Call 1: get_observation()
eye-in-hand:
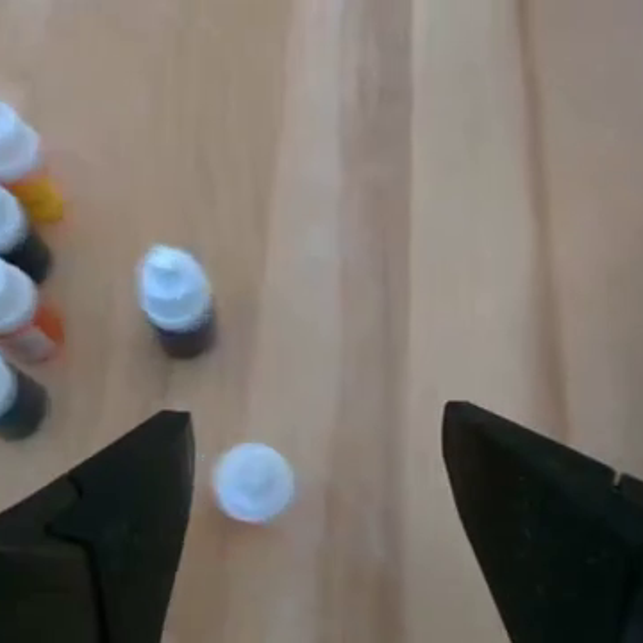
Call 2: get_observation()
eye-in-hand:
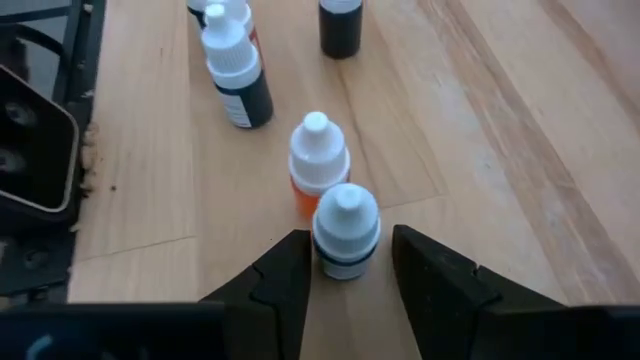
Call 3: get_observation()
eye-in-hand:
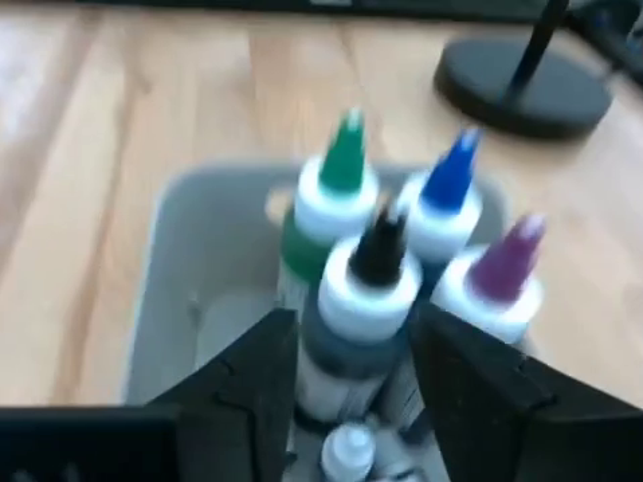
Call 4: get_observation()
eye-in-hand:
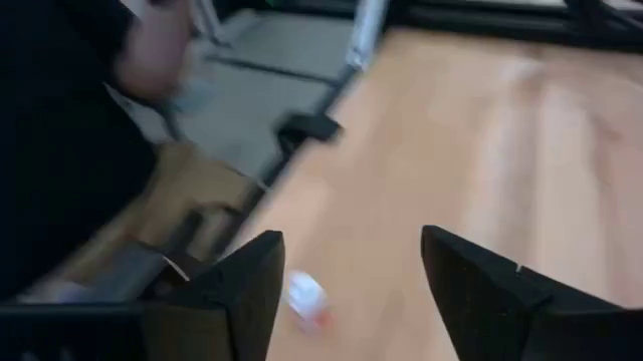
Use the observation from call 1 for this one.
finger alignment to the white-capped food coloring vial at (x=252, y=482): Left by 1.3cm, then down by 1.8cm.
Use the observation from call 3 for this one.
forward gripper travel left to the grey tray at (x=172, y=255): 6.7cm.
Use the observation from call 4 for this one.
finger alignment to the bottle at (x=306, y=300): Left by 1.9cm, then down by 5.6cm.
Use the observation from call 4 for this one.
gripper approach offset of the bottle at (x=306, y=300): 3.6cm.
